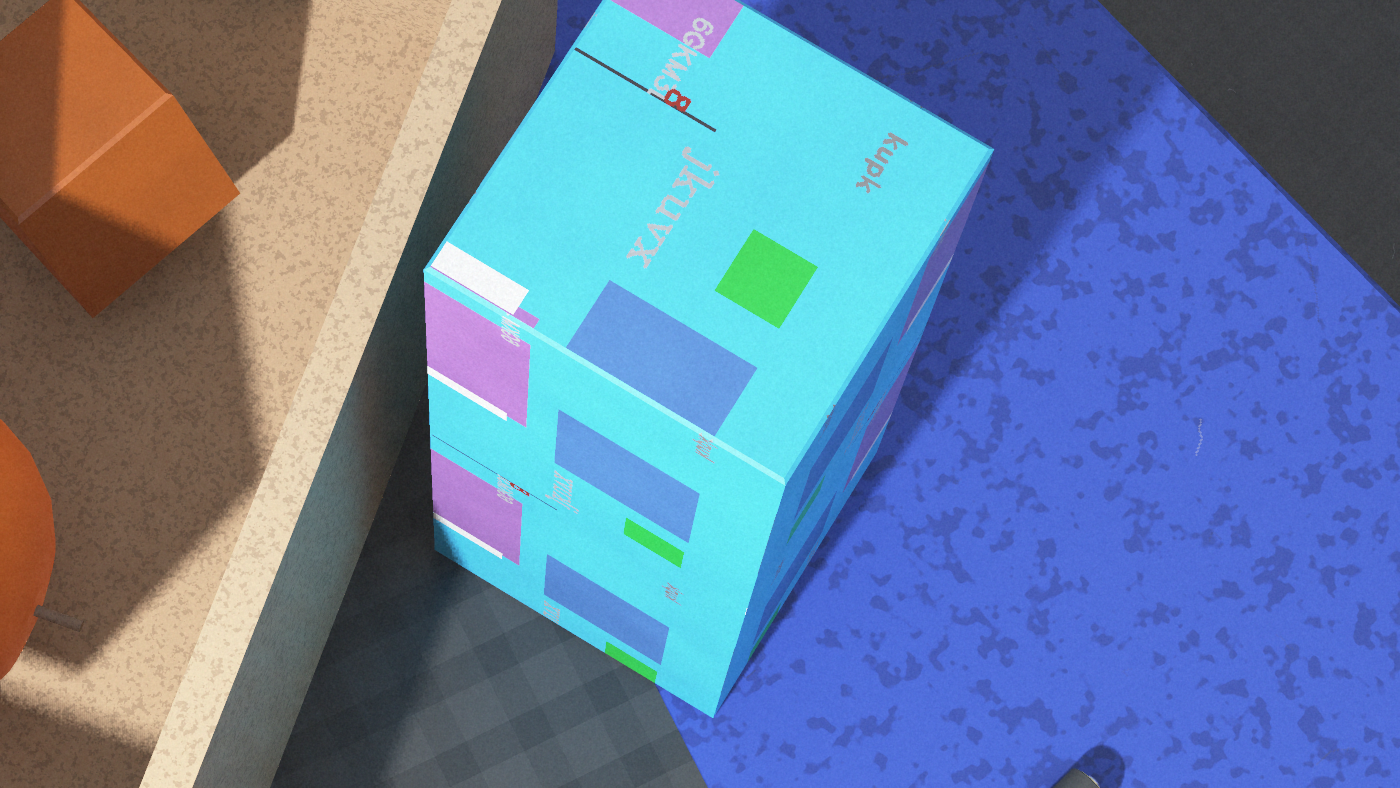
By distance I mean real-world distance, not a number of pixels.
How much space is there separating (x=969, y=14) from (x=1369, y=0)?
3.157 ft

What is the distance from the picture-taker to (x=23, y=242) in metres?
0.843

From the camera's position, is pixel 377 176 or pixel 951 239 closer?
pixel 951 239

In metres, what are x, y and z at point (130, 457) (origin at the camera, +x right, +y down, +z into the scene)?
(-0.126, 0.014, 0.840)

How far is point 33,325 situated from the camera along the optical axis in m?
0.848

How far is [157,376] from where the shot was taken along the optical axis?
0.846 metres

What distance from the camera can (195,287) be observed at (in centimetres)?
85.2

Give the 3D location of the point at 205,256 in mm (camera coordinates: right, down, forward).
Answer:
(-111, -31, 854)

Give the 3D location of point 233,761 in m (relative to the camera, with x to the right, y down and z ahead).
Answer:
(-0.092, 0.073, 0.749)

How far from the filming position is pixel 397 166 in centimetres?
73.9

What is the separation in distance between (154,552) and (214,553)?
0.52 inches

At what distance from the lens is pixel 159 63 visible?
867mm

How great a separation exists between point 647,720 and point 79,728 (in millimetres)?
124

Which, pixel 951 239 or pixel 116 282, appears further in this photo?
pixel 116 282

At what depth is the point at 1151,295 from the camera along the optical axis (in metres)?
0.868

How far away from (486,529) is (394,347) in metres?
0.047

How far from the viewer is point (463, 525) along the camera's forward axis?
2.637ft

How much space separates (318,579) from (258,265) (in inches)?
3.97

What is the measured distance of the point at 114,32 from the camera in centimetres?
86.8

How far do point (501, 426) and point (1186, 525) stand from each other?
0.205 meters

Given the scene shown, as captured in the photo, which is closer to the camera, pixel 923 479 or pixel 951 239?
pixel 951 239
